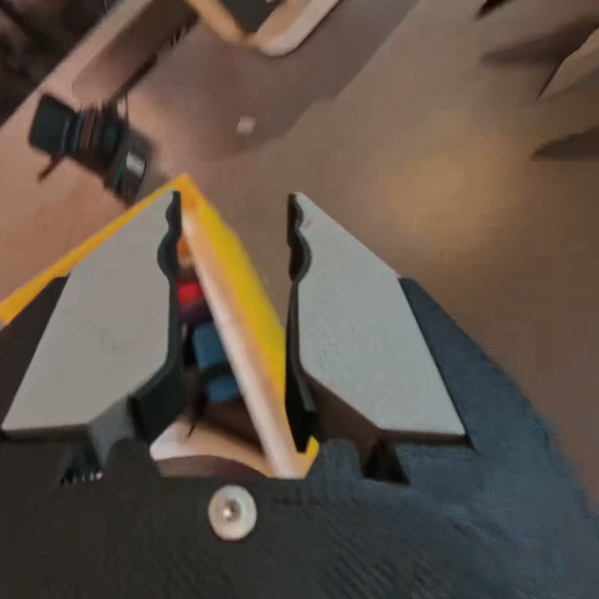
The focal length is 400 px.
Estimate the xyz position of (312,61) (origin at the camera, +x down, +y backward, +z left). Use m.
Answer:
(-0.249, -0.387, -0.013)

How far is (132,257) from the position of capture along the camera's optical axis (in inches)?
3.67

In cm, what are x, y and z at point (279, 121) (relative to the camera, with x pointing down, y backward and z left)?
(-18.3, -38.5, 2.1)

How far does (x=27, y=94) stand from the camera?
172.0 centimetres

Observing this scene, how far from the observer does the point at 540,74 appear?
0.32 meters

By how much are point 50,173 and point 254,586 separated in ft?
1.91

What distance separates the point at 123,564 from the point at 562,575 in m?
0.05

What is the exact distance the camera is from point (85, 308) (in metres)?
0.08

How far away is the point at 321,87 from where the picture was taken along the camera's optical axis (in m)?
0.38

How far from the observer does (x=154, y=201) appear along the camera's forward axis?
0.11 metres

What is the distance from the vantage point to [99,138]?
0.40m

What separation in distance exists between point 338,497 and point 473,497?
2.0 cm

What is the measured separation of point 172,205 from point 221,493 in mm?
85

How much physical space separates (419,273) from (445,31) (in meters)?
0.22

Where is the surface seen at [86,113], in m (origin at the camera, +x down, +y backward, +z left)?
(-0.217, -0.406, 0.248)

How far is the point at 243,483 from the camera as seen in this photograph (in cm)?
5.8

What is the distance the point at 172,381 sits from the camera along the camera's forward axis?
0.244 ft
